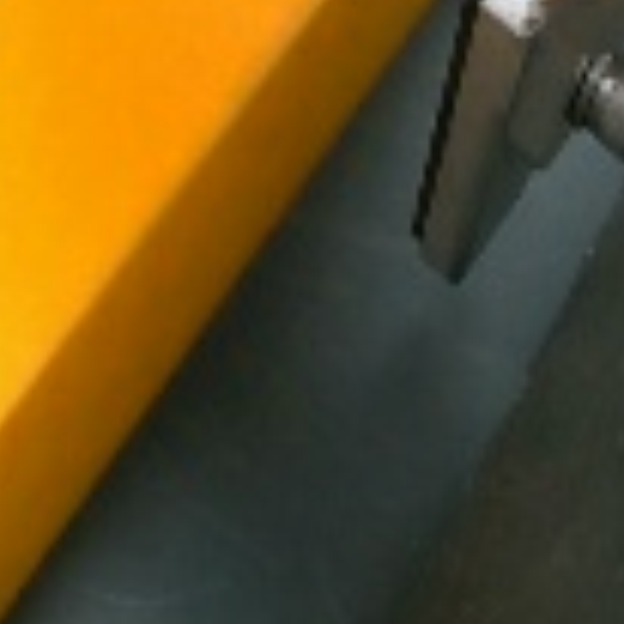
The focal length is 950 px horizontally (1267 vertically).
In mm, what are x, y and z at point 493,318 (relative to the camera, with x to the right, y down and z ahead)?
(28, 0, 156)

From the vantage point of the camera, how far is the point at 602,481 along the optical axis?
4.80 inches

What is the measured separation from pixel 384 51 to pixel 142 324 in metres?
0.066

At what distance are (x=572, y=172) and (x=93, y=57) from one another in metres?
0.088

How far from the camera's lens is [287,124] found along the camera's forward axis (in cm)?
13.8

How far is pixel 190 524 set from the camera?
137 mm

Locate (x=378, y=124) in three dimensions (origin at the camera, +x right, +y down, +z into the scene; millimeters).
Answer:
(11, -25, 168)

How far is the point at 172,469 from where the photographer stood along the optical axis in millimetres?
140

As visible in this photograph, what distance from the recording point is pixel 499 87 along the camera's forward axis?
0.368 feet

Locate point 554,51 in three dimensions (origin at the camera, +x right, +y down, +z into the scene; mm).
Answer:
(26, -22, 107)

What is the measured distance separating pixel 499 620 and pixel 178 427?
0.051m

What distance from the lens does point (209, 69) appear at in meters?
0.122

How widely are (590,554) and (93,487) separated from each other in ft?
0.220

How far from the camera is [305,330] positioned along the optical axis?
0.151 m

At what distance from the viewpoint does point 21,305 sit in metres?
0.106

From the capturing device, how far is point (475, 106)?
0.384 feet

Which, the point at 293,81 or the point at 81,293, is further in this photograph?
the point at 293,81

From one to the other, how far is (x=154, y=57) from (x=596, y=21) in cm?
5.4
